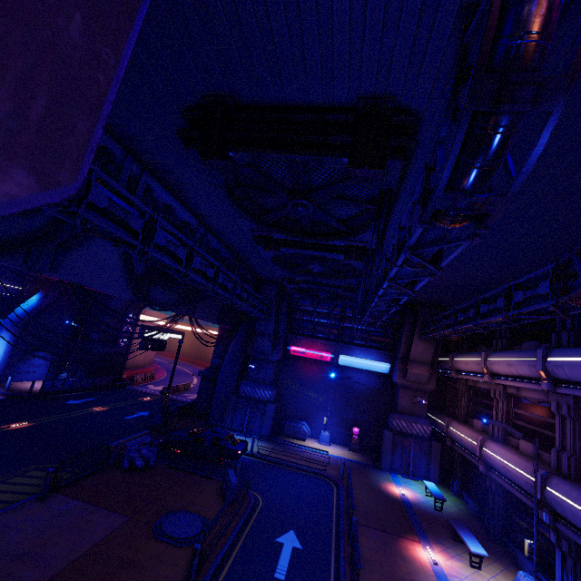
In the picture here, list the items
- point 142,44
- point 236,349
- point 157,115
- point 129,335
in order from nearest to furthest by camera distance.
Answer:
point 142,44
point 157,115
point 236,349
point 129,335

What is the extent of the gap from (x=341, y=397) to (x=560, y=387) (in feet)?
58.0

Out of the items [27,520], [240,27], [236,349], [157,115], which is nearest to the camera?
[240,27]

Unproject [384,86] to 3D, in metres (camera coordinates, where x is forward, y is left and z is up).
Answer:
(5.67, -1.83, 3.98)

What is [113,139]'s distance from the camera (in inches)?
351

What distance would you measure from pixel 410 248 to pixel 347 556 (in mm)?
12465

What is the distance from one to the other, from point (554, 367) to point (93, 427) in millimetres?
26147

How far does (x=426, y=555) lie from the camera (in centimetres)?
1240

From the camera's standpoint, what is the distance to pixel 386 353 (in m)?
26.0

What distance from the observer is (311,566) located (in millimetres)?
10766

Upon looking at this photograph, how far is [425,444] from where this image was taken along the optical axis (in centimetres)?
2166

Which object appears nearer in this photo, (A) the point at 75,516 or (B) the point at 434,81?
(B) the point at 434,81

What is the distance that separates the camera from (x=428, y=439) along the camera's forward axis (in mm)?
22016

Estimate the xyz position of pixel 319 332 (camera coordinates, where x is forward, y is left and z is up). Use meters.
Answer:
(27.58, -2.71, -4.01)

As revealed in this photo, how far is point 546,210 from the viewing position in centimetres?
848

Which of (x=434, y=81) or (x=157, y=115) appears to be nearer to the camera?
(x=434, y=81)

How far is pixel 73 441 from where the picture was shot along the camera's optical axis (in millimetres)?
17281

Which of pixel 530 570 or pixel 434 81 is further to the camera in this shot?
pixel 530 570

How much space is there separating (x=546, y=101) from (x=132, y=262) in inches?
574

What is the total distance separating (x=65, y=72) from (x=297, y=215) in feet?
29.5

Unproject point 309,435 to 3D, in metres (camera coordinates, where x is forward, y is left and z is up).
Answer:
(25.39, -1.63, -12.66)

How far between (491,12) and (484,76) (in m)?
0.60

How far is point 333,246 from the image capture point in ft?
38.9
